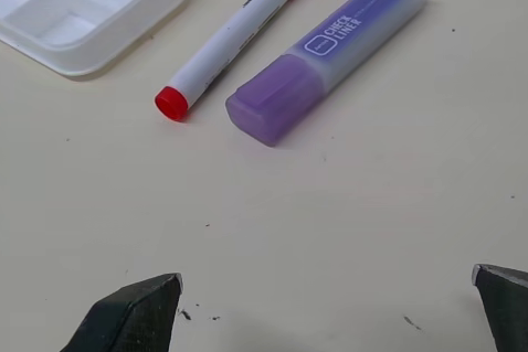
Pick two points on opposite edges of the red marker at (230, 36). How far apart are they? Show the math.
Physical span: about 1.3 cm
Edges: (221, 28), (242, 48)
Apparent span = sqrt((242 - 221)^2 + (48 - 28)^2) = 29 px
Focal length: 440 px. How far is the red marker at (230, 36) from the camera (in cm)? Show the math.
Distance from the camera = focal length * physical span / apparent span = 440 * 1.3 / 29 = 19.7 cm
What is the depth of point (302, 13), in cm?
21.6
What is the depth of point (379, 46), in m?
0.196
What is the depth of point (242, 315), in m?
0.132
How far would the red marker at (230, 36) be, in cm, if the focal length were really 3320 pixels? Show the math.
Distance from the camera = focal length * physical span / apparent span = 3320 * 1.3 / 29 = 148.8 cm
